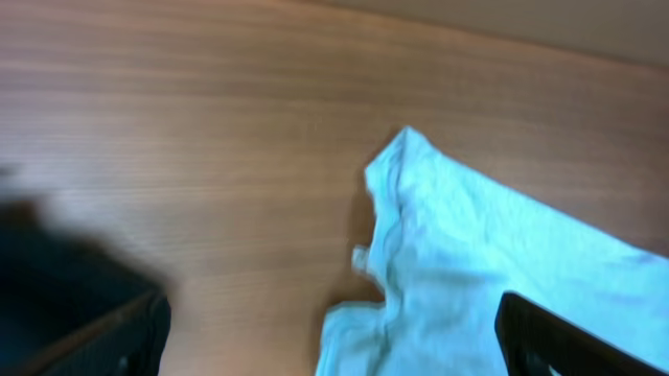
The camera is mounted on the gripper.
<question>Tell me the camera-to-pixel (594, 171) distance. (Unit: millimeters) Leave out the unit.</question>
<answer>375</answer>
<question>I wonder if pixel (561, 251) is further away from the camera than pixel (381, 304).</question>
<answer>Yes</answer>
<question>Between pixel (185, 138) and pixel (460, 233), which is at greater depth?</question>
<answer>pixel (460, 233)</answer>
